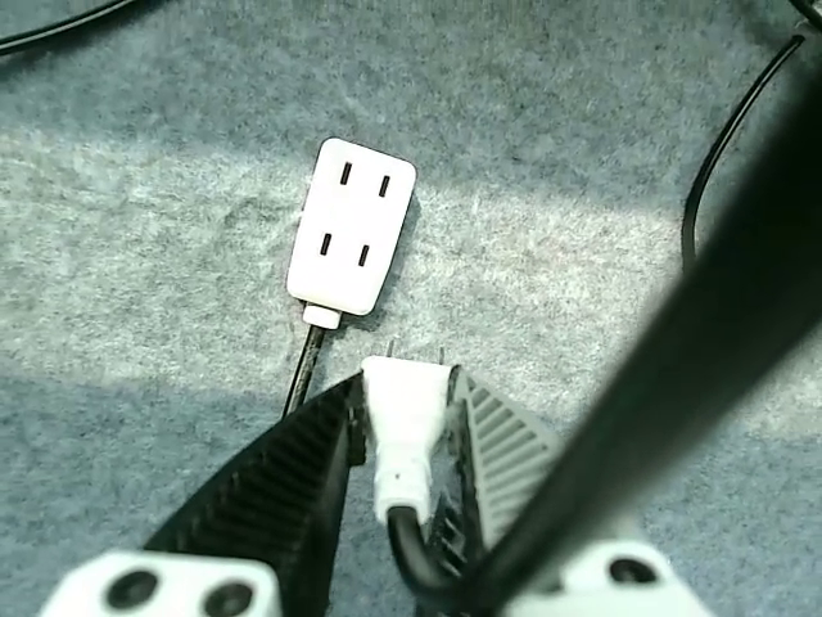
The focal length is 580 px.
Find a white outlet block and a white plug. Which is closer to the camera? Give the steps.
White outlet block: at (351, 225), depth ≈ 19.6 cm
White plug: at (409, 431), depth ≈ 12.8 cm
Comparison: 12.8 < 19.6
Answer: white plug
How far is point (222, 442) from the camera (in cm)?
20.0
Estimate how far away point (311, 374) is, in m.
0.20
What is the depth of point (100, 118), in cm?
17.4
